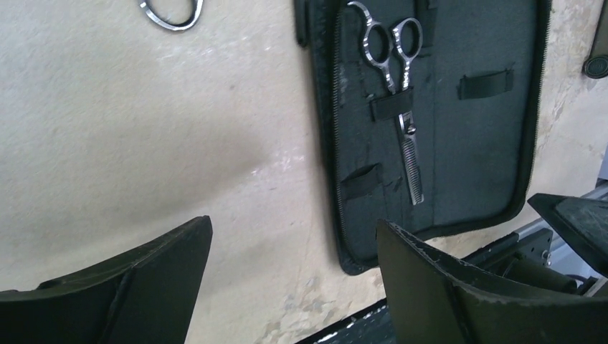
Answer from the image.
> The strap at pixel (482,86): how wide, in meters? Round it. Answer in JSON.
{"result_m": 0.02}
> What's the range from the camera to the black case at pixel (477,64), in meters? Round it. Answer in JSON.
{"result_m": 0.24}
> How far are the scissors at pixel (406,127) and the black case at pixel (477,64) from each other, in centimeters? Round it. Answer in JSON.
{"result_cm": 8}
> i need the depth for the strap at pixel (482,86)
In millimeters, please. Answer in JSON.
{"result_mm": 241}
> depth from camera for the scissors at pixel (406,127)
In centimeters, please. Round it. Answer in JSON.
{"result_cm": 23}
